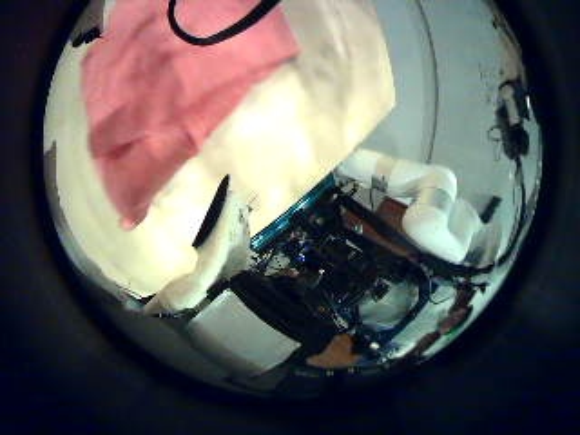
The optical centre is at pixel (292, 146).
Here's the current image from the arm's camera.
### Guess how far point [200, 214] is from the lens. In centimeters, please. Just the number.
18.7

### As seen in the photo, which lies farther from the camera: point [330, 133] or point [303, 35]?
point [330, 133]

### Which is at a greater distance from the camera, point [390, 200] or point [332, 44]?
point [390, 200]

### is point [294, 100] behind point [285, 28] depth-wise
(yes/no)
yes

### How long would a straight line from point [200, 214] to point [294, 100] be (centimeters)? Just the number.
25.5

